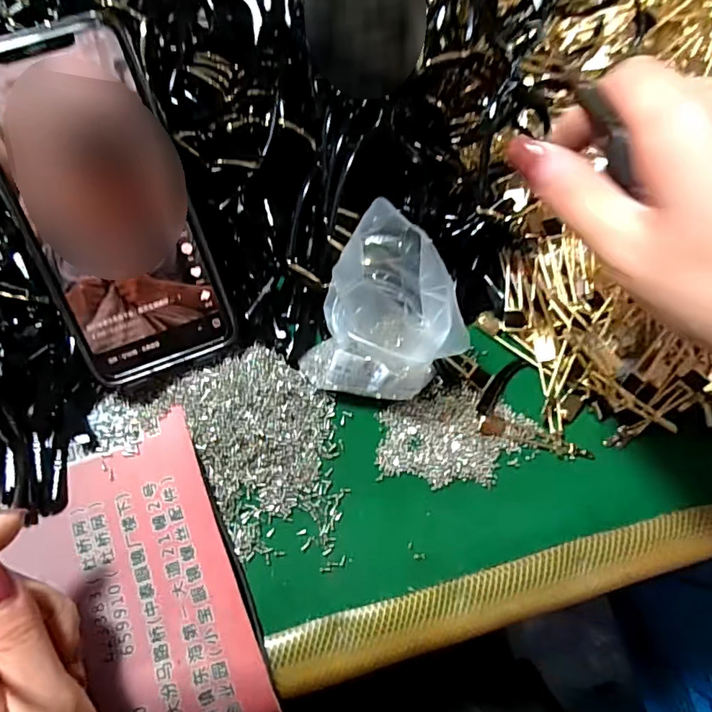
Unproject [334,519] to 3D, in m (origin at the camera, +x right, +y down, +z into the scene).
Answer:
(-0.012, 0.088, 0.278)

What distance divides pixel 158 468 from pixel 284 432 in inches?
2.72

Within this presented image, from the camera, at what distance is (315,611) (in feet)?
0.873

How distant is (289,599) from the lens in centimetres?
26.7

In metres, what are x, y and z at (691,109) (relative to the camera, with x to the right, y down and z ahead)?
(0.104, -0.076, 0.173)

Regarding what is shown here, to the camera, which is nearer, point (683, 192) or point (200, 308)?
point (683, 192)

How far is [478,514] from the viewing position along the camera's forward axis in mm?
285

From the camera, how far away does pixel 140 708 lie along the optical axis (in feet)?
0.786

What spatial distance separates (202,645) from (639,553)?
0.233 m

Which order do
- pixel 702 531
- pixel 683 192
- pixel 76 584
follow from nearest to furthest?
pixel 683 192, pixel 76 584, pixel 702 531

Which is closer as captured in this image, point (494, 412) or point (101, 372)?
point (101, 372)

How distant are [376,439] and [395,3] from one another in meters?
0.213

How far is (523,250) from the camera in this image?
303mm

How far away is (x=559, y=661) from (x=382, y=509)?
2.430 feet

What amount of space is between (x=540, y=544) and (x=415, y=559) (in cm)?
6.8

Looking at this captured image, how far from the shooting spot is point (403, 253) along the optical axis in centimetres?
25.7

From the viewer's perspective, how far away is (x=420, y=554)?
0.278 m

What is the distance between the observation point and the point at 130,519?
265 millimetres

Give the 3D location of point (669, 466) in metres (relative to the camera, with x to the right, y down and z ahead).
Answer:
(0.173, 0.062, 0.303)

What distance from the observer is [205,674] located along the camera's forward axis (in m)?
0.248

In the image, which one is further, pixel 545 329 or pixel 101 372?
pixel 545 329

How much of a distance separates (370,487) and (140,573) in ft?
0.417

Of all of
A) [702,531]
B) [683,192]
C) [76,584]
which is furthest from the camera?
[702,531]
